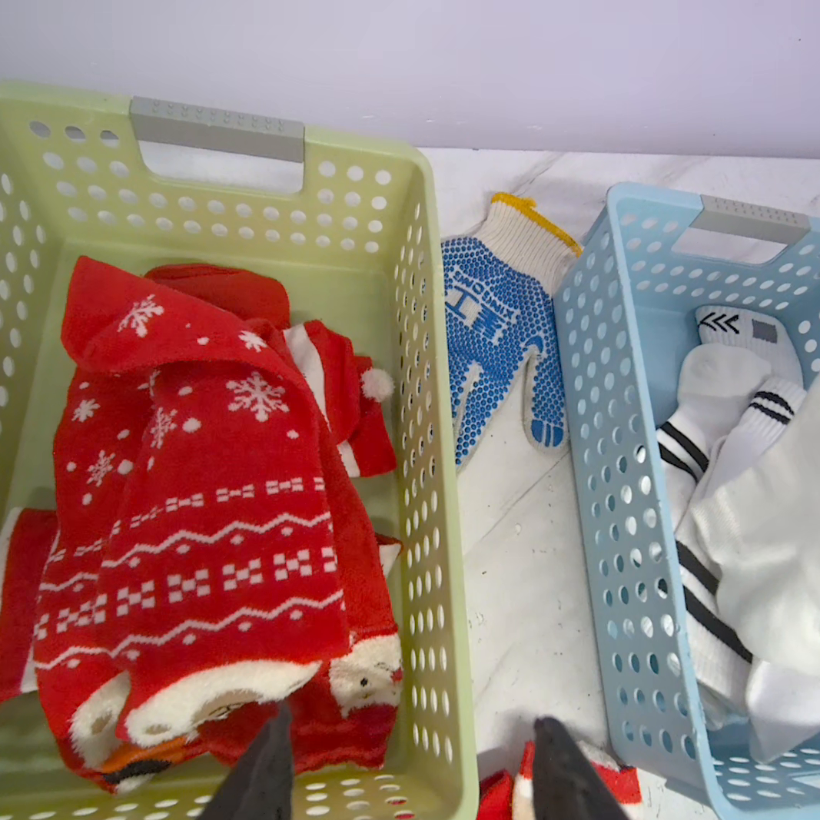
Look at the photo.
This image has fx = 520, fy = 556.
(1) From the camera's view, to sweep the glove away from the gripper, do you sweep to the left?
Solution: no
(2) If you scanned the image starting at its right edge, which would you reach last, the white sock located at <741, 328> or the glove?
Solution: the glove
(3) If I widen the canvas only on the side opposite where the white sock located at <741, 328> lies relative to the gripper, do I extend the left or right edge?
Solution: left
